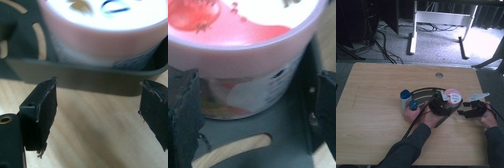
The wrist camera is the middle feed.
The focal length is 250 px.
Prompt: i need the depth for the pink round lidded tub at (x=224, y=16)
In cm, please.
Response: 10.4 cm

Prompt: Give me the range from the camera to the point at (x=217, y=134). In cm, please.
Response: 15.0 cm

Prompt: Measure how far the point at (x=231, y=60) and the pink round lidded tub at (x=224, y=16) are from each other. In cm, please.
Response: 1.9 cm

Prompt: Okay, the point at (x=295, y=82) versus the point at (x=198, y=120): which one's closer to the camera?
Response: the point at (x=198, y=120)

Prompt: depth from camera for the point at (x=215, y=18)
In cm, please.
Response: 10.3 cm

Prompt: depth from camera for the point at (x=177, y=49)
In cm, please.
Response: 10.0 cm

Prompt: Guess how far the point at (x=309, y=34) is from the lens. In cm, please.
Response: 11.8 cm

